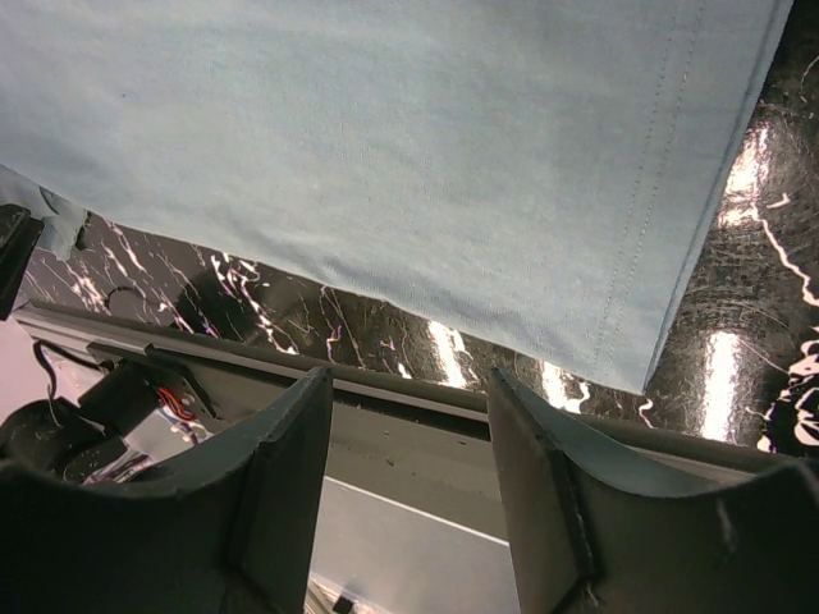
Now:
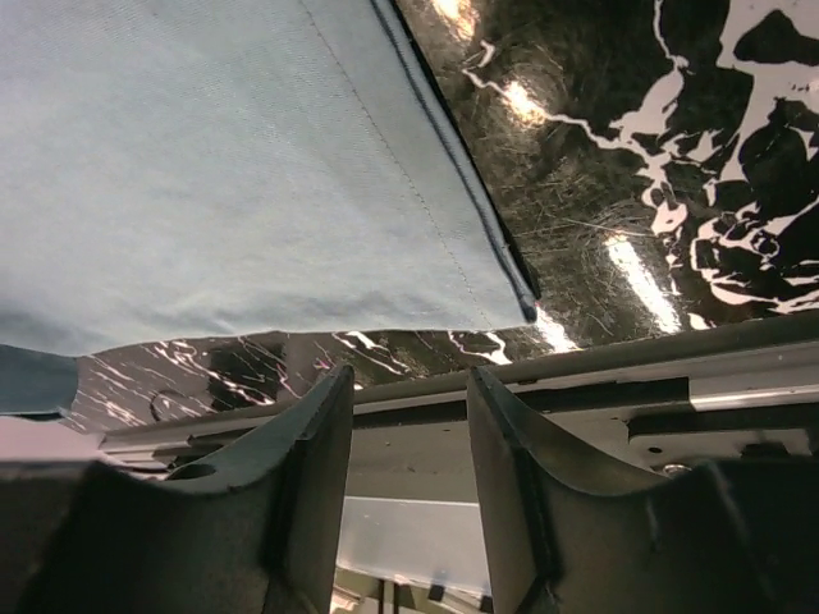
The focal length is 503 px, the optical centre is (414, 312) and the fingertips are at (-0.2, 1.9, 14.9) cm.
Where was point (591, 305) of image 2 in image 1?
[693, 398]
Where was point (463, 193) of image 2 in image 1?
[672, 280]
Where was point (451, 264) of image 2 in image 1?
[612, 323]
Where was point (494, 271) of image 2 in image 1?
[648, 344]
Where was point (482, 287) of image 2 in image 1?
[625, 350]
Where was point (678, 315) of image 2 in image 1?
[753, 433]
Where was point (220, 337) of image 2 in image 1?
[307, 279]
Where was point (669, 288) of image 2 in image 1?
[764, 412]
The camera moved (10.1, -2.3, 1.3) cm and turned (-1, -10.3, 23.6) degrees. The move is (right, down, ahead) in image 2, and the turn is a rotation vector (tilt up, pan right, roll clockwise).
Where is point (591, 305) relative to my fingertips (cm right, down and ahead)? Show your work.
Same point in image 1: (693, 398)
Lens distortion: small
Without the rotation = (693, 398) rotated by (1, 10.3, -23.6) degrees = (835, 246)
Disparity in x = 835 − 591 = 244 px
Pixels from centre = 835 − 414 = 421 px
Depth = (focal length × move right − pixels from centre × move ahead) ÷ disparity = (503 × 10.1 − 421 × 1.3) ÷ 244 = (5080.3 − 547.3) ÷ 244 = 4533 ÷ 244 = 18.6 cm
Right of the camera = (x − centre x) × depth ÷ focal length = (591 − 414) × 18.6 ÷ 503 = 6.5 cm
Down from the camera = (y − centre y) × depth ÷ focal length = (305 − 312) × 18.6 ÷ 503 = -0.3 cm
From the fingertips = (right, down, depth) − fingertips = (6.5, -0.3, 18.6) − (-0.2, 1.9, 14.9) = (6.7, -2.2, 3.7) cm
Between the fingers? no
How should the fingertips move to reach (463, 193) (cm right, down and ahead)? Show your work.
Same point in image 1: (672, 280)
Lens distortion: small
Without the rotation = (672, 280) rotated by (1, 10.3, -23.6) degrees = (755, 135)
Disparity in x = 755 − 463 = 292 px
Pixels from centre = 755 − 414 = 341 px
Depth = (focal length × move right − pixels from centre × move ahead) ÷ disparity = (503 × 10.1 − 341 × 1.3) ÷ 292 = (5080.3 − 443.3) ÷ 292 = 4637 ÷ 292 = 15.9 cm
Right of the camera = (x − centre x) × depth ÷ focal length = (463 − 414) × 15.9 ÷ 503 = 1.5 cm
Down from the camera = (y − centre y) × depth ÷ focal length = (193 − 312) × 15.9 ÷ 503 = -3.8 cm
From the fingertips = (right, down, depth) − fingertips = (1.5, -3.8, 15.9) − (-0.2, 1.9, 14.9) = (1.7, -5.7, 1.0) cm
Between the fingers? no
